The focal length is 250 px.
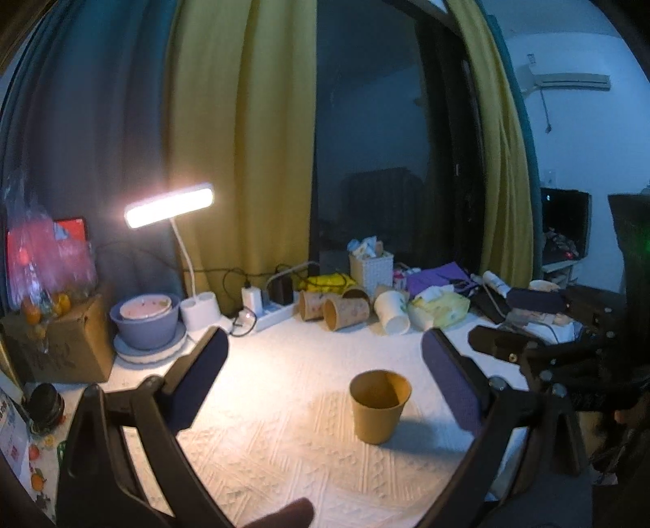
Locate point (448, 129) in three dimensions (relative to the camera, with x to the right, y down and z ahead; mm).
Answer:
(641, -696, 1019)

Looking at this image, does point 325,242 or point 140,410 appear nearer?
point 140,410

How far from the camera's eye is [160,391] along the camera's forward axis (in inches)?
2.45

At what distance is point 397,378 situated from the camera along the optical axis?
26.6 centimetres

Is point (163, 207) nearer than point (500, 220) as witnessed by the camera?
Yes

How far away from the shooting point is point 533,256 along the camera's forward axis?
1.041 meters

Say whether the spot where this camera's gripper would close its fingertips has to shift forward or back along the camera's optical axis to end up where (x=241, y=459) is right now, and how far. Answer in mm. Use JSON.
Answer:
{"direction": "forward", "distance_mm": 88}

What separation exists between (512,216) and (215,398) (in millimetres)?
1422

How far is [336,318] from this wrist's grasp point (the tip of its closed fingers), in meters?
0.393

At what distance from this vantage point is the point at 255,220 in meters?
0.555

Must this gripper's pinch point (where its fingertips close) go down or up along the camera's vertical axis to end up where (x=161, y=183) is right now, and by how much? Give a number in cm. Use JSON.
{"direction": "up", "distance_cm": 20.4}

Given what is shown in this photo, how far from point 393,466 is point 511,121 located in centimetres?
146.2

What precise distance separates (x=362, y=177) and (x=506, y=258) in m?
0.895

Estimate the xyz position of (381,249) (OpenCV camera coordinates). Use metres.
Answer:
(0.168, -0.047, 0.709)

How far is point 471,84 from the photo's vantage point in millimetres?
745

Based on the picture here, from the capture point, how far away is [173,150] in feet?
1.304

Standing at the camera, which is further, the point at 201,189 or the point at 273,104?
the point at 273,104

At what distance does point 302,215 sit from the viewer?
62.6 centimetres

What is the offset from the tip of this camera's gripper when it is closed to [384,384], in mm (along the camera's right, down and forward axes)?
(76, 112, 146)

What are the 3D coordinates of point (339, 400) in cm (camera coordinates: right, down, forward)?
(2.3, 20.0, 33.3)

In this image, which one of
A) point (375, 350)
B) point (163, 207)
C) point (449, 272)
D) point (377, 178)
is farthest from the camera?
point (377, 178)

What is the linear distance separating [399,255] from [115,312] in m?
1.049

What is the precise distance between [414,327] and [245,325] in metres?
0.385

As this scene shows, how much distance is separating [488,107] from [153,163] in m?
1.268

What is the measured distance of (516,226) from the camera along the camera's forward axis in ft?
3.360

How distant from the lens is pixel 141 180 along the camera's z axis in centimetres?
40.0

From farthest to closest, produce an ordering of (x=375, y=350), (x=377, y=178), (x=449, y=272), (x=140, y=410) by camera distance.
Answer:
(x=377, y=178)
(x=449, y=272)
(x=375, y=350)
(x=140, y=410)
